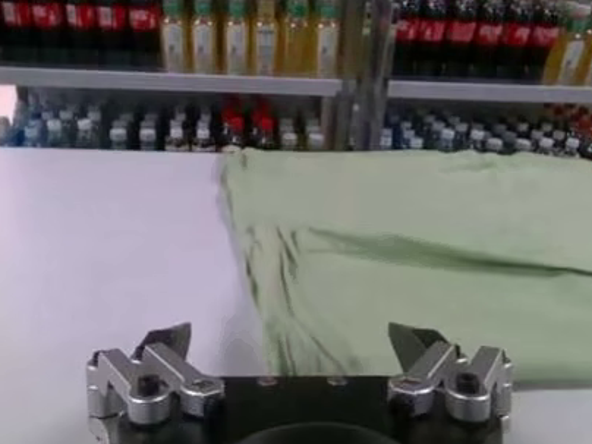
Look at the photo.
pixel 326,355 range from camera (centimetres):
25.4
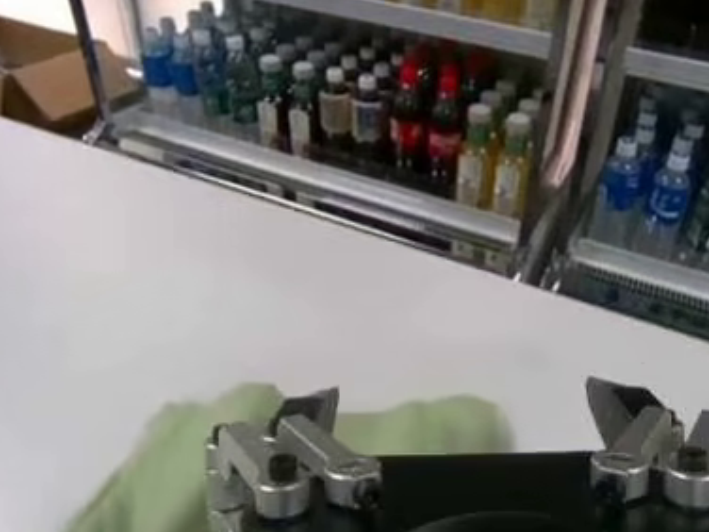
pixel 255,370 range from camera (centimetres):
28.2
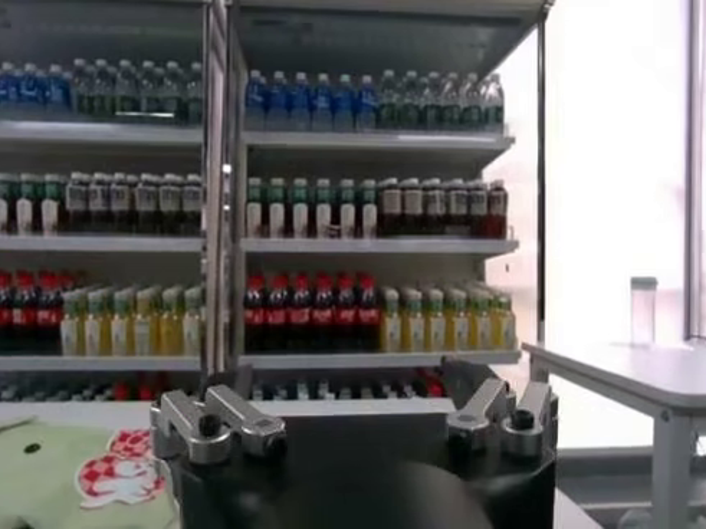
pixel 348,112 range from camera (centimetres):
153.6
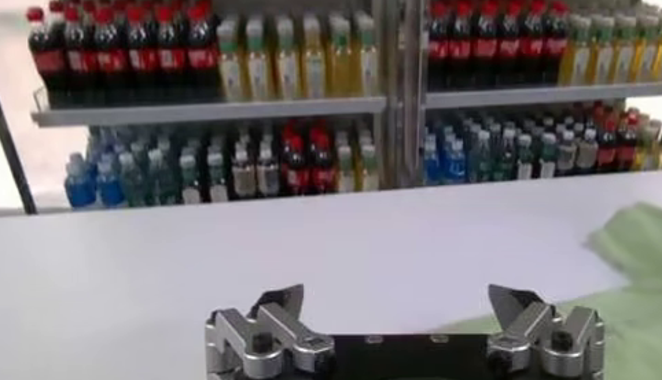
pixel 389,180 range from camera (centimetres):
130.1
